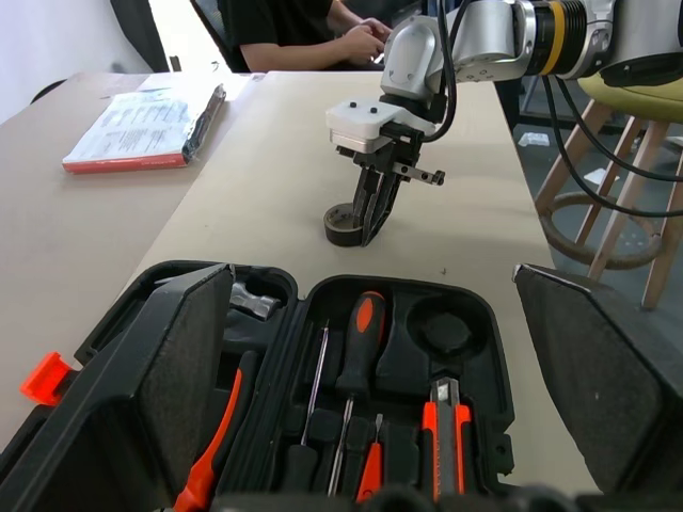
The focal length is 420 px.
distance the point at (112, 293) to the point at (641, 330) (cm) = 36.9
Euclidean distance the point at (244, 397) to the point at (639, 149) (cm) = 102.0
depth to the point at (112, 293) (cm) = 35.0
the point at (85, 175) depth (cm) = 50.9
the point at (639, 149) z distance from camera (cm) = 91.2
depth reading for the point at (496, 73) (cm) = 32.8
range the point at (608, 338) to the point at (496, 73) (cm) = 31.3
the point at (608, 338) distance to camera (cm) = 6.9
